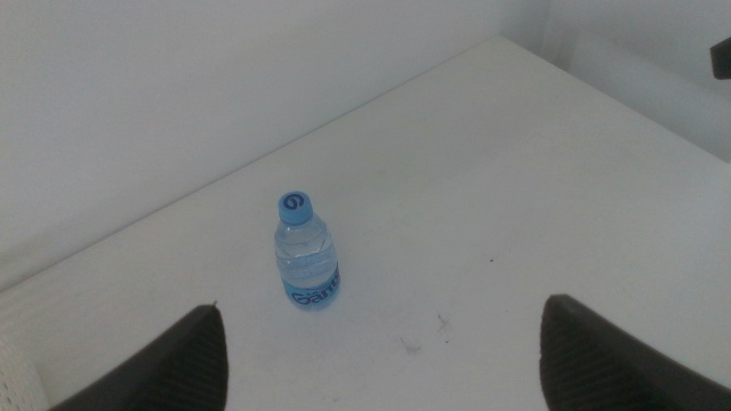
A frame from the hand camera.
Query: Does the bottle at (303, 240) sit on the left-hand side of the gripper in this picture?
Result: Yes
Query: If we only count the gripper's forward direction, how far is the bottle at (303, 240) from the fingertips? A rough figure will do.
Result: About 37 centimetres.
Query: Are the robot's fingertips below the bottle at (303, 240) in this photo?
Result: Yes.
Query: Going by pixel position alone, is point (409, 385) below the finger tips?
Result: Yes.
